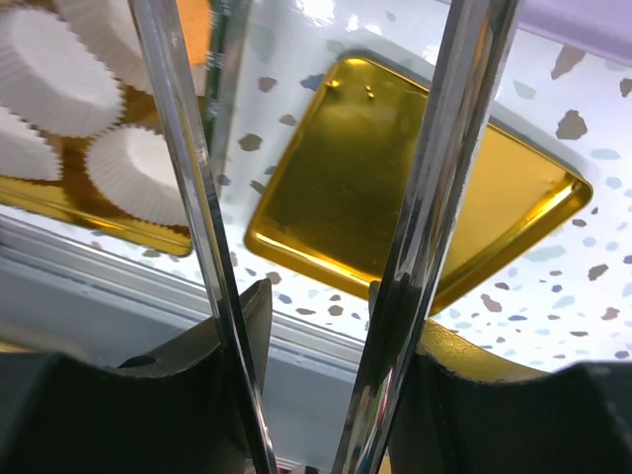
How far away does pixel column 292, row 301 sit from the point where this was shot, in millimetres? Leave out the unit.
373

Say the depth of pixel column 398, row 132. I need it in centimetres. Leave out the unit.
22.7

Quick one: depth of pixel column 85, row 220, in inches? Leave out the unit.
9.9

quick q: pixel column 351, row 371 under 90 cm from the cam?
Yes.

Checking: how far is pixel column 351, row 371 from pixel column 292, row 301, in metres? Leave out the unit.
0.140

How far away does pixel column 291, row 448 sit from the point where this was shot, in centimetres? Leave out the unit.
71.6

